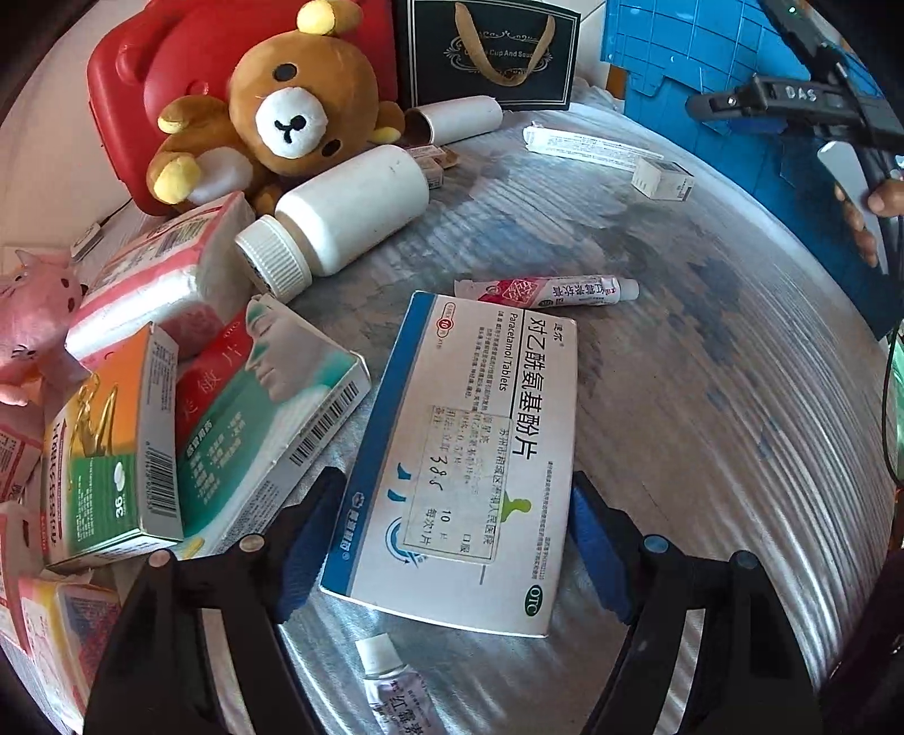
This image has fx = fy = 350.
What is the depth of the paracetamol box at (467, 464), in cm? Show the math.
Physical span ≈ 7.0 cm
Edge pixels: (361, 442), (571, 486)
Span in pixels = √((571 - 361)² + (486 - 442)²) = 215 px
Depth = focal length × physical span / span in pixels = 350 × 7.0 / 215 = 11.4 cm
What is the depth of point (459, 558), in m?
0.092
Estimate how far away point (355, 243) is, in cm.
15.8
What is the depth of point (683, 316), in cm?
16.6
